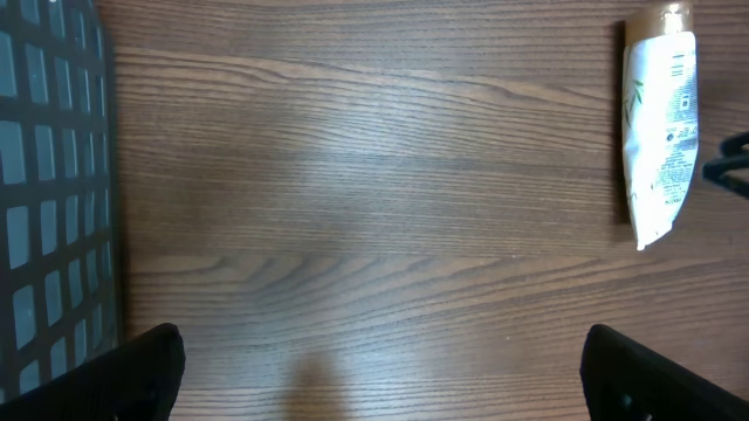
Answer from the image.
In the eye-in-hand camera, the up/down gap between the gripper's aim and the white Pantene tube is 2.0 centimeters up.
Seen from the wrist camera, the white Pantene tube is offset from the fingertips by 24.5 centimeters to the right.
